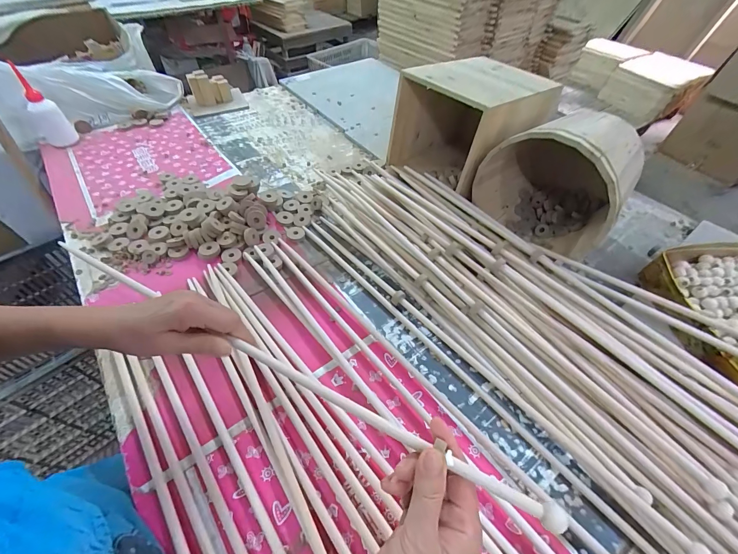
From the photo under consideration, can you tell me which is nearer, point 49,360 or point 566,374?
point 566,374

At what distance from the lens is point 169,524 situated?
1.128 ft

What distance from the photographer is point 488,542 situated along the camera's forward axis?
339 millimetres

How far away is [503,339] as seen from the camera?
46.7 centimetres

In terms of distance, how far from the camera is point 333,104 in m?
0.992

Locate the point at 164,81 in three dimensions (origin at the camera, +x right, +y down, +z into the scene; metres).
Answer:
(-0.606, -0.579, 0.948)

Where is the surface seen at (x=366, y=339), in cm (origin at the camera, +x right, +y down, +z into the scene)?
(-0.5, 9.7, 49.7)

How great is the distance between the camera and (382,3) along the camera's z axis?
1112 mm

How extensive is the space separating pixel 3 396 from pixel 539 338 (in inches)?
40.76

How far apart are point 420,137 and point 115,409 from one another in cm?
74.0

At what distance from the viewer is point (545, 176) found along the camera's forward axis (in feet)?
2.263

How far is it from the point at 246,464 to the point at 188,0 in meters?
2.177

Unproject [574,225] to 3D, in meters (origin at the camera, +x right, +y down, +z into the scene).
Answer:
(0.399, -0.101, 0.621)

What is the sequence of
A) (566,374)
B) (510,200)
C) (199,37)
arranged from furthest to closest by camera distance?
(199,37), (510,200), (566,374)

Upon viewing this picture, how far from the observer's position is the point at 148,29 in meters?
2.008

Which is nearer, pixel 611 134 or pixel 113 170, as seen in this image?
pixel 611 134

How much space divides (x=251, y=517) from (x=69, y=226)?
2.083 ft

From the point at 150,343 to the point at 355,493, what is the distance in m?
0.278

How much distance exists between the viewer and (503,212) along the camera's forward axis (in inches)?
26.12

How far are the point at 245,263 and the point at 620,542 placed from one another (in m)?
0.636

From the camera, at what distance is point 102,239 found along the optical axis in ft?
1.971

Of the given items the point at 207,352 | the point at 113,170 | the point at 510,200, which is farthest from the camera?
the point at 113,170

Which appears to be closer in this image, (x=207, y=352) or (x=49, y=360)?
(x=207, y=352)
